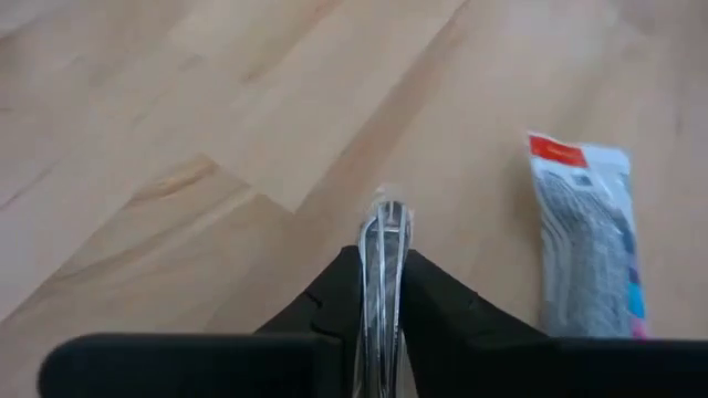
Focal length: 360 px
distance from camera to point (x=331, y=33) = 0.15 m.
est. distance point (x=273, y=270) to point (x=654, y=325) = 0.12 m.
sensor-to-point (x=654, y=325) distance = 0.11 m.
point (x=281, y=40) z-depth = 0.14 m.
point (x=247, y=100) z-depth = 0.13 m.
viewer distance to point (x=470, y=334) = 0.06 m.
